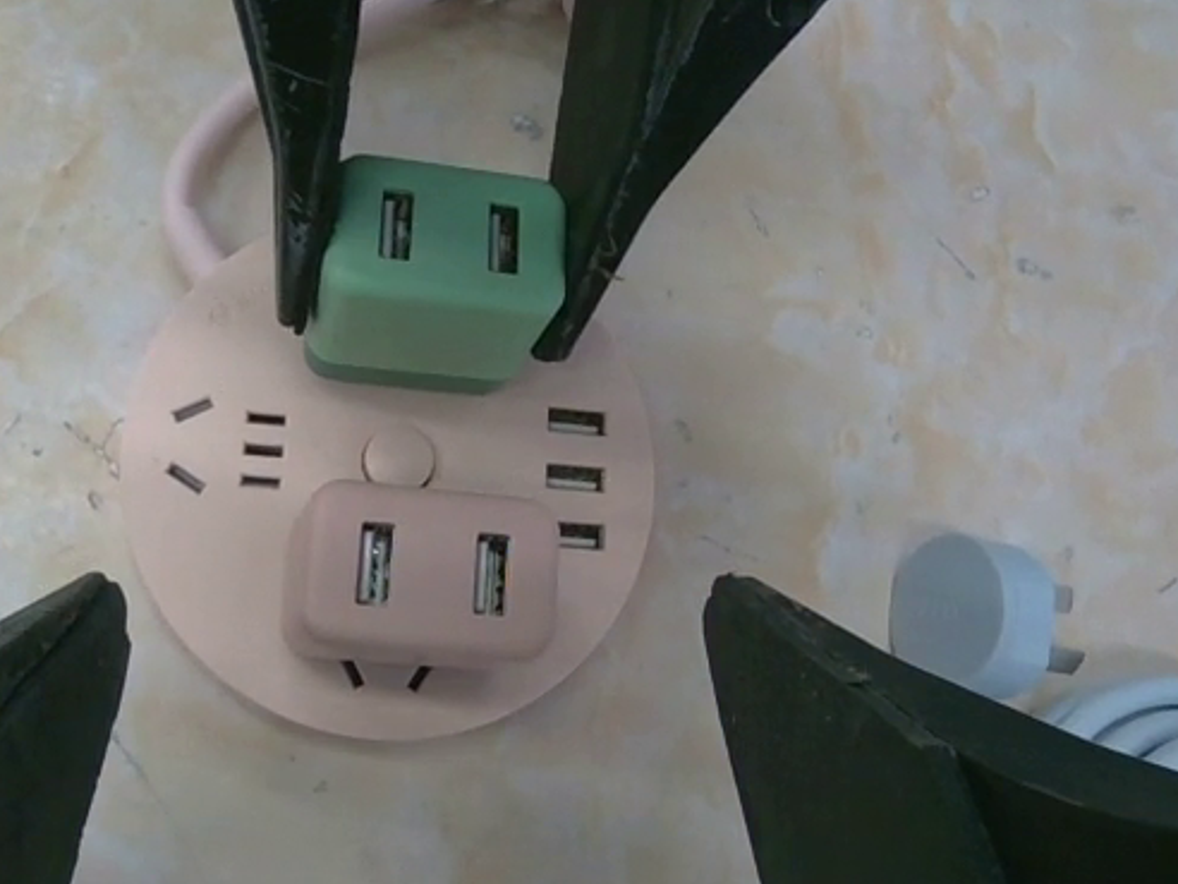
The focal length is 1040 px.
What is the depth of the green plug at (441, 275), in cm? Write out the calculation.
True size ≈ 3.9 cm
Opposite edges: (324, 259), (564, 293)
Apparent size = √((564 − 324)² + (293 − 259)²) = 242 px
Depth = focal length × true size / apparent size = 1040 × 3.9 / 242 = 16.8 cm
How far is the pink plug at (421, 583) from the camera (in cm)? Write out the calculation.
True size ≈ 2.8 cm
Opposite edges: (415, 664), (429, 489)
Apparent size = √((429 − 415)² + (664 − 489)²) = 176 px
Depth = focal length × true size / apparent size = 1040 × 2.8 / 176 = 16.5 cm
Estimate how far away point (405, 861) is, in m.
0.22
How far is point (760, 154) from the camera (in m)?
0.27
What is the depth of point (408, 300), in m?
0.17
